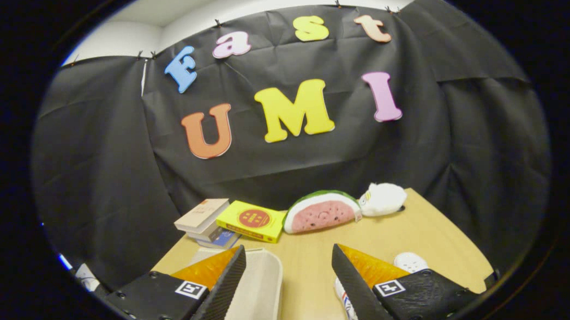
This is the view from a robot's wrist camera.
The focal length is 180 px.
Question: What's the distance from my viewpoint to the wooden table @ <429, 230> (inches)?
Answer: 15.0 in.

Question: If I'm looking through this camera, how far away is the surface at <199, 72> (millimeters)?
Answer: 848 mm.

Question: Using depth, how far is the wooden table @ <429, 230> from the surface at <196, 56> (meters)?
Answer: 1.543 m.

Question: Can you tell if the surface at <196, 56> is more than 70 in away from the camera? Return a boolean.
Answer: False

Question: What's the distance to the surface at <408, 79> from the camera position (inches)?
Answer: 27.1 in.

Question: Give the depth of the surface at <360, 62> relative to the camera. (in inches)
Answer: 28.5 in.

